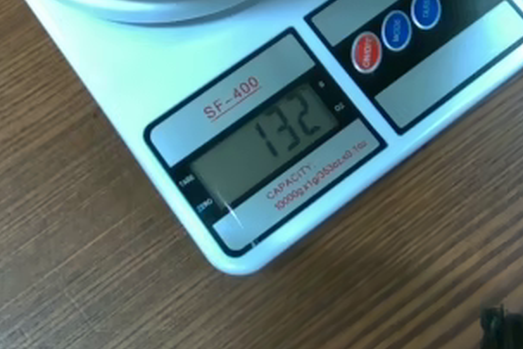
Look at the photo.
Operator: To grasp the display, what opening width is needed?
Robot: 2.0 centimeters
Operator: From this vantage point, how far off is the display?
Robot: 19.8 centimeters
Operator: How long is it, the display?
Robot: 5.1 centimeters
